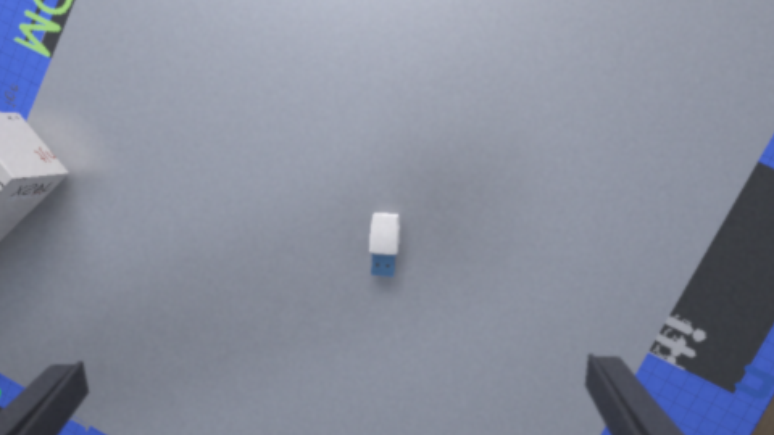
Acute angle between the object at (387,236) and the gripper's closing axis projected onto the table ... 86°
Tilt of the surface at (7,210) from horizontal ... 90°
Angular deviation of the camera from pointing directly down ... 11°
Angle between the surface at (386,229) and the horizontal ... 2°
